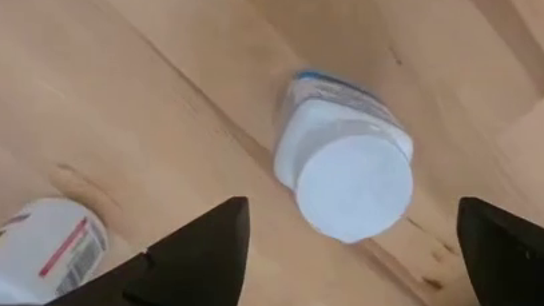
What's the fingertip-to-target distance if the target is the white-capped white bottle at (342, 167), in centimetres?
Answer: Approximately 3 centimetres.
